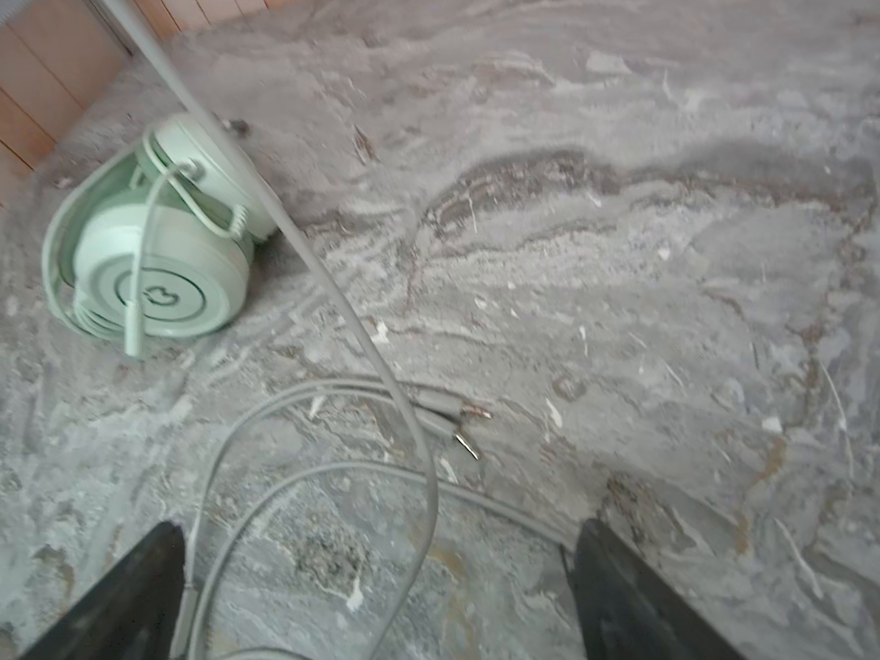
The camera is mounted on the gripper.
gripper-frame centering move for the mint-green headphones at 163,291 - left: 12.5 cm / down: 4.1 cm
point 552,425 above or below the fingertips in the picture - above
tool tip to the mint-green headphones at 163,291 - 22.8 cm
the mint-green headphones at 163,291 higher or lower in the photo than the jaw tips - higher
